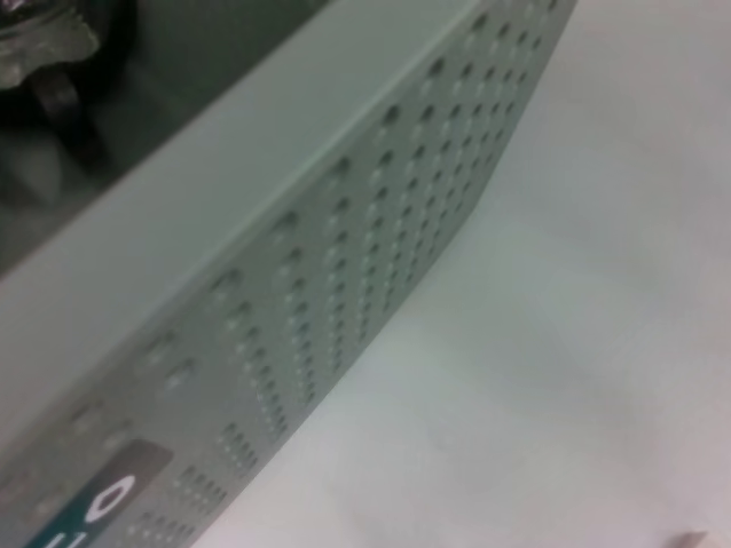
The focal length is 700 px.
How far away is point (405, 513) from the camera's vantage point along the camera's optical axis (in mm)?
196

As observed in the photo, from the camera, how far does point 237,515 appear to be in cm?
19.2

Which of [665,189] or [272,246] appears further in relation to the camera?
[665,189]

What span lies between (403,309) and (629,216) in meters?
0.083

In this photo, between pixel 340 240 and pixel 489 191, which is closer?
pixel 340 240

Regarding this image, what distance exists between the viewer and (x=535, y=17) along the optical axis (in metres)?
0.119

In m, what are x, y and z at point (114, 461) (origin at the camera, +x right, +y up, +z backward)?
(-0.032, -0.024, -0.089)

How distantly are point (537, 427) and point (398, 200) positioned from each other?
113 mm

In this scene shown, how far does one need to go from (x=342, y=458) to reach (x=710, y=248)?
138mm

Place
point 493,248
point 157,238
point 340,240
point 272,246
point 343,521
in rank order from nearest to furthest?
point 157,238, point 272,246, point 340,240, point 343,521, point 493,248

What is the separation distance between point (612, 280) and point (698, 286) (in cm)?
2.8

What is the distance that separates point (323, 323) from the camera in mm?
132

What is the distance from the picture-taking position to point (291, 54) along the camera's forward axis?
6.0cm

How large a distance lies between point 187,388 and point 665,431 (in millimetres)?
164

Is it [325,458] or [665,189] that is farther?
[665,189]

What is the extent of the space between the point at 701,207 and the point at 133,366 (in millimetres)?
216

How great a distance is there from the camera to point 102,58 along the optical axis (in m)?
0.222

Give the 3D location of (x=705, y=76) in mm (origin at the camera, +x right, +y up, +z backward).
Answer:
(124, 72, -259)

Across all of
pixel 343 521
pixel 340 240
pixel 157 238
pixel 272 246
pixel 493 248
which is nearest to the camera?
pixel 157 238

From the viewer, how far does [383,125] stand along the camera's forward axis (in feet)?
0.293

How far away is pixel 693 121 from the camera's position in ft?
0.824

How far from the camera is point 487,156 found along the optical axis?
169mm

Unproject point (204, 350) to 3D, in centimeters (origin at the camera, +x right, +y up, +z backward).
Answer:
(-2.1, -1.0, -8.9)
